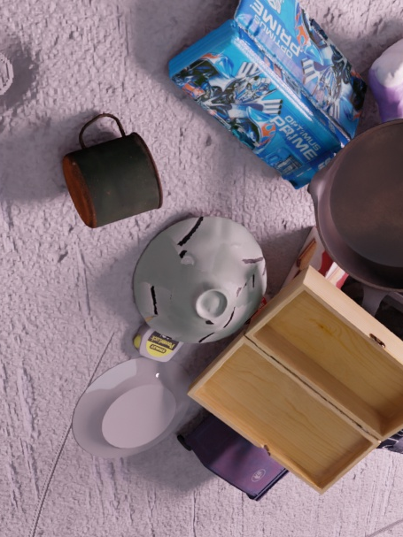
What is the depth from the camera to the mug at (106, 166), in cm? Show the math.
Edge pixels: (92, 117), (125, 219)
Real span parallel to the image plane ≈ 11.3 cm
Span in the image = √((125 − 92)² + (219 − 117)²) = 107 px
Focal length ≈ 810 px
Distance from the camera = focal length × real span / span in the image = 810 × 11.3 / 107 = 85.5 cm
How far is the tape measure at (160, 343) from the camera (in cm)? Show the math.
Edge pixels: (134, 335), (173, 356)
Real span parallel to the image plane ≈ 5.7 cm
Span in the image = √((173 − 134)² + (356 − 335)²) = 44 px
Distance from the camera = focal length × real span / span in the image = 810 × 5.7 / 44 = 104.9 cm
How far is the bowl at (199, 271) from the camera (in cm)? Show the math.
Edge pixels: (131, 280), (267, 279)
Real span parallel to the image plane ≈ 16.5 cm
Span in the image = √((267 − 131)² + (280 − 279)²) = 136 px
Distance from the camera = focal length × real span / span in the image = 810 × 16.5 / 136 = 98.3 cm
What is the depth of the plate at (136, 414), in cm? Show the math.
Edge pixels: (74, 408), (186, 408)
Real span parallel to the image plane ≈ 15.2 cm
Span in the image = 186 − 74 = 112 px
Distance from the camera = focal length × real span / span in the image = 810 × 15.2 / 112 = 109.9 cm
